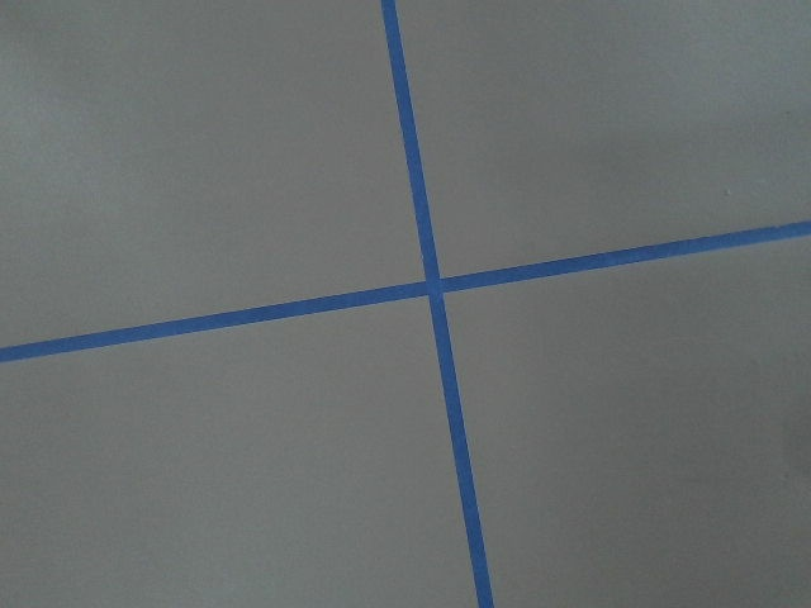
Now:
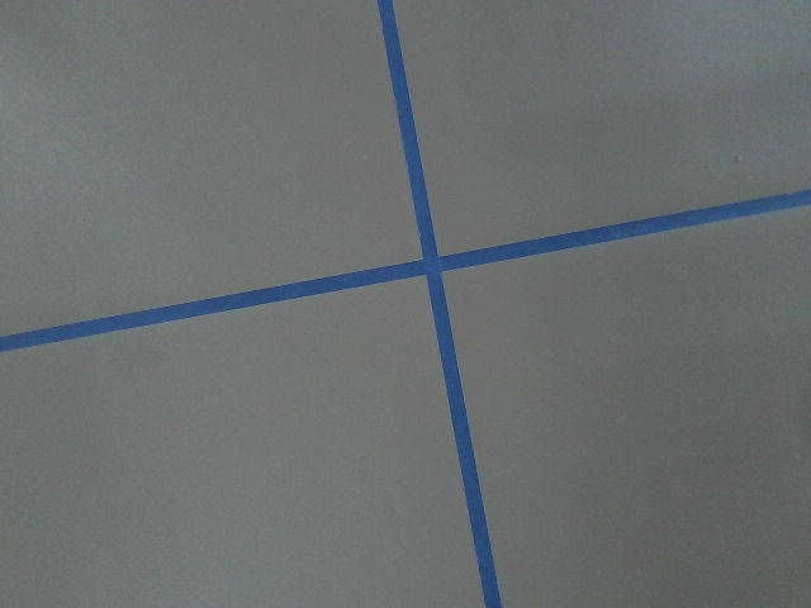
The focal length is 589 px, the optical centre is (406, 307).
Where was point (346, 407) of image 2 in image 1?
[348, 421]
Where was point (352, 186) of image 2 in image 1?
[359, 209]
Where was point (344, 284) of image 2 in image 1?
[349, 302]
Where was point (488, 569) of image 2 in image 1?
[482, 579]
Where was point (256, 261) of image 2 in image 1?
[264, 278]
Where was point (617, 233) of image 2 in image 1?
[611, 260]
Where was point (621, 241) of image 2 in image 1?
[615, 267]
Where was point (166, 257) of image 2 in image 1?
[177, 272]
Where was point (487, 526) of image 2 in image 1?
[481, 538]
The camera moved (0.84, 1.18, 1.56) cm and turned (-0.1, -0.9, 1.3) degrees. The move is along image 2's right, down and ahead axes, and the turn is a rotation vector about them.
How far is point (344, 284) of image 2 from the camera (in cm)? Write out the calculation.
In image 1: (349, 302)
Lens distortion: small
Corrected for the turn = (349, 302) rotated by (0.1, 0.9, -1.3) degrees = (358, 302)
Disparity in y = 302 - 284 = 18 px
Pixels from centre = 302 - 307 = -5 px
Depth = (focal length × move down - pixels from centre × move ahead) / disparity = (589 × 1.18 - (-5) × 1.56) / 18 = (695.02 - (-7.8)) / 18 = 702.82 / 18 = 39.0 cm
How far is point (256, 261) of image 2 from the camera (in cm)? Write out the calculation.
In image 1: (264, 278)
Lens distortion: small
Corrected for the turn = (264, 278) rotated by (0.1, 0.9, -1.3) degrees = (273, 280)
Disparity in y = 280 - 261 = 19 px
Pixels from centre = 280 - 307 = -27 px
Depth = (focal length × move down - pixels from centre × move ahead) / disparity = (589 × 1.18 - (-27) × 1.56) / 19 = (695.02 - (-42.12)) / 19 = 737.14 / 19 = 38.8 cm
